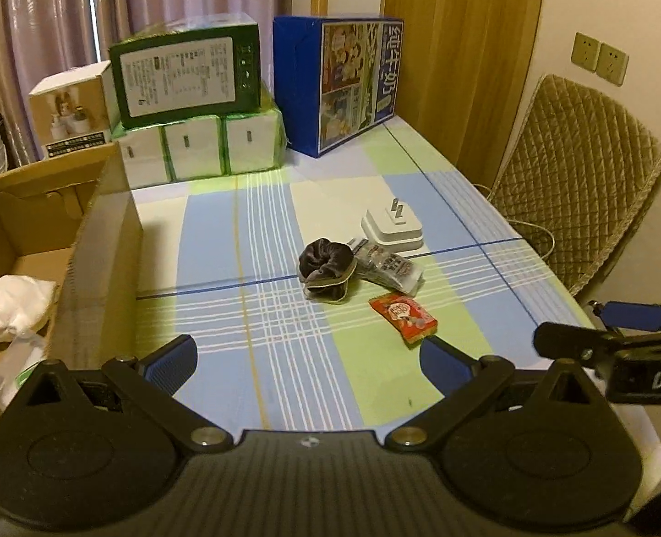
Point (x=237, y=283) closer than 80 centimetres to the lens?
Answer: yes
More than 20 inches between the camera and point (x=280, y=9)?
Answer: yes
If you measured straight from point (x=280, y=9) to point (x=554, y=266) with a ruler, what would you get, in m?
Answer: ~1.376 metres
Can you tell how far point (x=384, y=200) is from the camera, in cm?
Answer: ~47.1 centimetres
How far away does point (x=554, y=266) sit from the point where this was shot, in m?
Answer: ~0.767 metres
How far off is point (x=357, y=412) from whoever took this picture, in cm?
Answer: ~26.2 centimetres
